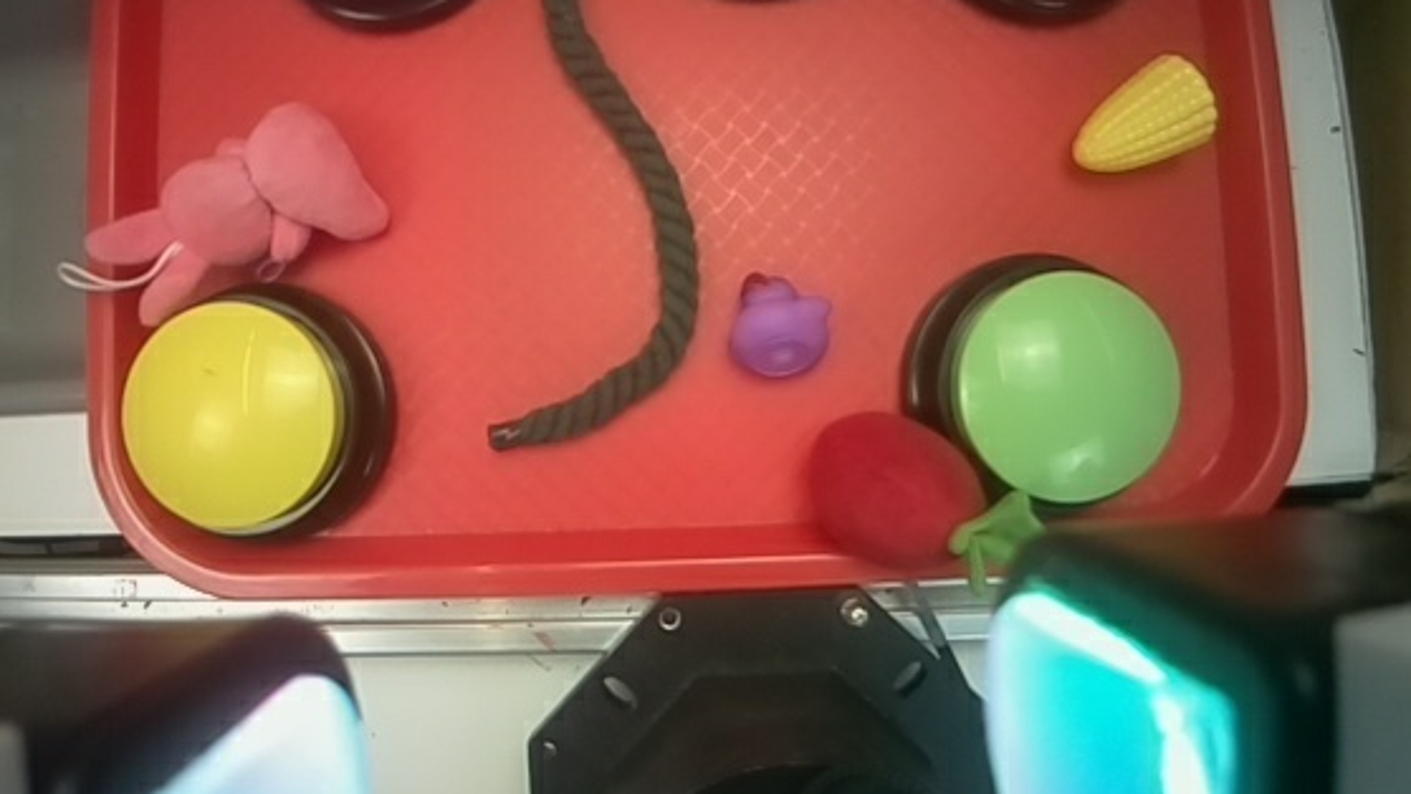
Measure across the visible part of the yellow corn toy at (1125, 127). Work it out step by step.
Actual size ≈ 5.1 cm
Edge pixels: (1073, 154), (1209, 87)
Size in pixels = sqrt((1209 - 1073)^2 + (154 - 87)^2) = 152 px
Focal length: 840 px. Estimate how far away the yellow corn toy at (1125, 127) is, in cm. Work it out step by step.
Distance = focal length * actual size / size in pixels = 840 * 5.1 / 152 = 28.2 cm
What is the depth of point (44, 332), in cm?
31.3
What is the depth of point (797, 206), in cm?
29.4
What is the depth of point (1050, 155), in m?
0.29
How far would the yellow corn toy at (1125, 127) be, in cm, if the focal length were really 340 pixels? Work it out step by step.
Distance = focal length * actual size / size in pixels = 340 * 5.1 / 152 = 11.4 cm
